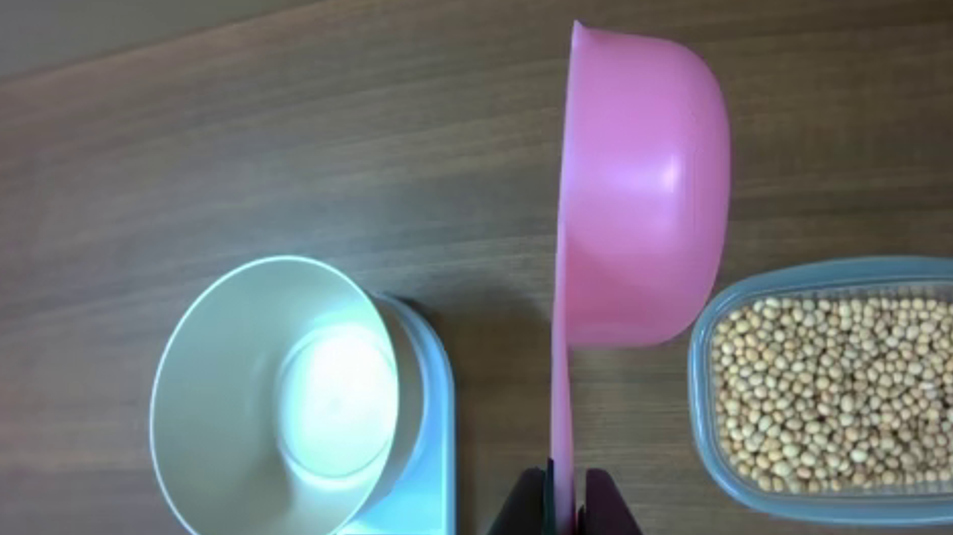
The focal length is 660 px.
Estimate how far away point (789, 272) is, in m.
0.330
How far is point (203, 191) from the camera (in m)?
0.549
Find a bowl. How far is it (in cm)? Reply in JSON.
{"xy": [949, 280], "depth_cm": 30.8}
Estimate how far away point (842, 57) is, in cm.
41.7
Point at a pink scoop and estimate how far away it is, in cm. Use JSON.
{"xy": [611, 169], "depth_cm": 9.7}
